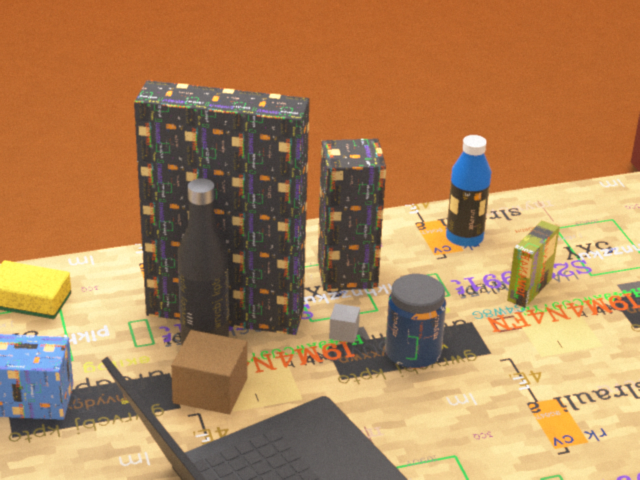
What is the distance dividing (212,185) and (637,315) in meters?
0.59

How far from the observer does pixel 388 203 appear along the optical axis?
3492 mm

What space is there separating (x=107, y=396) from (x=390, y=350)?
346 millimetres

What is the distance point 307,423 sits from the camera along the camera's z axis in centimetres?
160.0

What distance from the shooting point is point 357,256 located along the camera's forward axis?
180.1 cm

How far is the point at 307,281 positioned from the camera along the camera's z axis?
184.4 cm

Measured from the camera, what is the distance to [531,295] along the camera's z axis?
181.3 centimetres

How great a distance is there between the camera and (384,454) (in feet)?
5.18

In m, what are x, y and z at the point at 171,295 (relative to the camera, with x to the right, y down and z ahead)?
(-0.187, 0.070, 1.748)

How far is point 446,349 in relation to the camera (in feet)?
5.70

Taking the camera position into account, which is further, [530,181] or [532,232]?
[530,181]

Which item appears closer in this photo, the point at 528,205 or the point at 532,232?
the point at 532,232

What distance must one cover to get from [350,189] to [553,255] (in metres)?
0.30

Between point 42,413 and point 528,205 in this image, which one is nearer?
point 42,413

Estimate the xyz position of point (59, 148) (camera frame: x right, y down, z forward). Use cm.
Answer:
(-68.7, -24.1, 366.5)

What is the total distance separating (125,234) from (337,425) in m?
1.83

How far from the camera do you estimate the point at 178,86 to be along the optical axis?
5.341 ft
